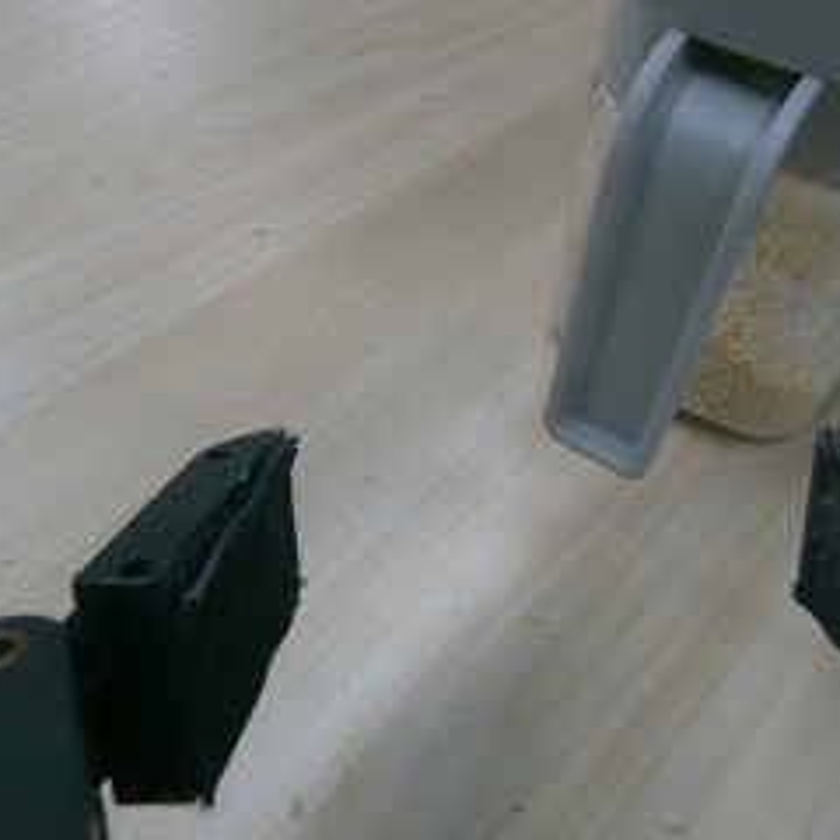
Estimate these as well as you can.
<question>Quick check: the grey handle wider than 1cm? (yes/no)</question>
<answer>Yes.</answer>
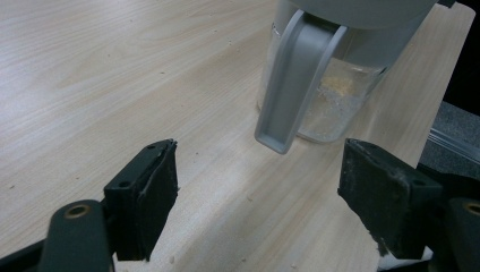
<question>Quick check: the handle wider than 5cm? (yes/no)</question>
<answer>No.</answer>
